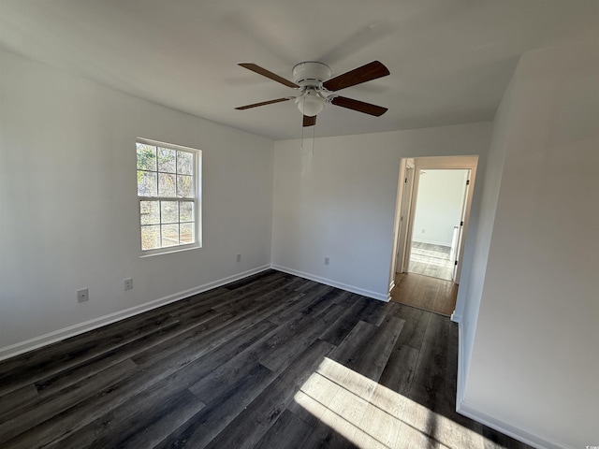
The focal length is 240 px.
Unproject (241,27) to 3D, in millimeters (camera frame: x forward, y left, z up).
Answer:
(1351, 318, 1090)

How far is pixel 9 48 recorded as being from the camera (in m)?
1.76

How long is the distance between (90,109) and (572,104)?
140 inches

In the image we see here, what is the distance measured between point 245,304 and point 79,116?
2.60 m

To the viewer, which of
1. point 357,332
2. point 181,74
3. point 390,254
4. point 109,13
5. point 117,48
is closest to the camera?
point 109,13

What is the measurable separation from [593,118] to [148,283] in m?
3.92

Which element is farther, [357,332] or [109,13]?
[357,332]

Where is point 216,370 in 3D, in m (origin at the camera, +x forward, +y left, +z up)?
(2.04, 0.69, -1.23)

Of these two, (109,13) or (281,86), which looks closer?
(109,13)

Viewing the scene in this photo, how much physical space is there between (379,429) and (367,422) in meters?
0.08

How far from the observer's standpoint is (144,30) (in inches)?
55.5

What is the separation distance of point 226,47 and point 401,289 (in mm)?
3951

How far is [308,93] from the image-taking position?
1718 millimetres

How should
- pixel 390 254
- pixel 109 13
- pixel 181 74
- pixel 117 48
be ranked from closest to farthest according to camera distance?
1. pixel 109 13
2. pixel 117 48
3. pixel 181 74
4. pixel 390 254

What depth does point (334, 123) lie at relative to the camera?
3031 mm

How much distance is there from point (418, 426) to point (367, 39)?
2.46m

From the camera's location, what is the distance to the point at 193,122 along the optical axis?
3082 millimetres

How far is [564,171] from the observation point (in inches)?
53.5

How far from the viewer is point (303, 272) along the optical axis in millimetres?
4352

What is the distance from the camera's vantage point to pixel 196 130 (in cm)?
312

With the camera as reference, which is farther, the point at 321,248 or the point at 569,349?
the point at 321,248

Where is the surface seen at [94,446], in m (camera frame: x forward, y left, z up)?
(1.40, 1.18, -1.27)

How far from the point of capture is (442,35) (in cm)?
133
